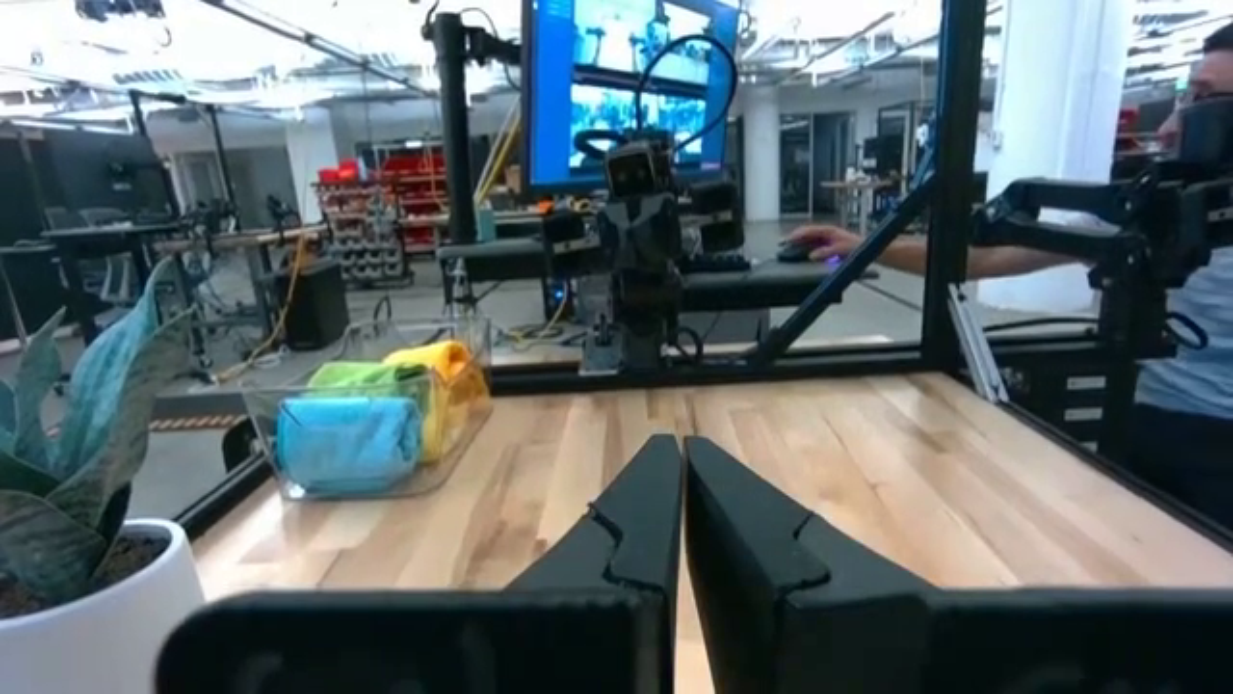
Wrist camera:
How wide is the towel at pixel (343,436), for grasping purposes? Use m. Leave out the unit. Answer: 0.079
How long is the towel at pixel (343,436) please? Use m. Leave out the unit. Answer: 0.118
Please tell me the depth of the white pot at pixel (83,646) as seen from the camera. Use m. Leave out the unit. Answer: 0.301
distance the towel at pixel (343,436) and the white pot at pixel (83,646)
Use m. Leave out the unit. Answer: 0.229
